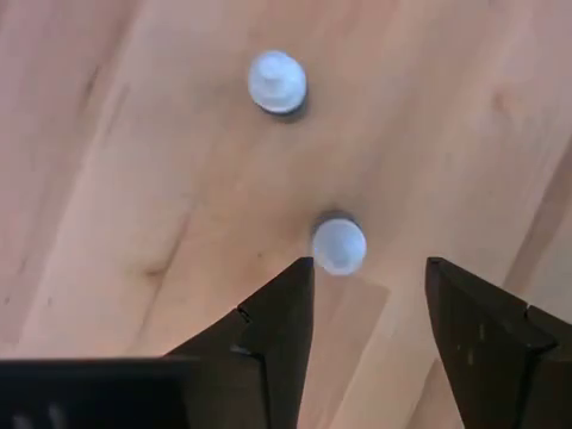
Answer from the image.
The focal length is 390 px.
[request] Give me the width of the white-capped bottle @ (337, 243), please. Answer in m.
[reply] 0.017 m
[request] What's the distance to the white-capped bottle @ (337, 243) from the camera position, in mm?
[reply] 125 mm
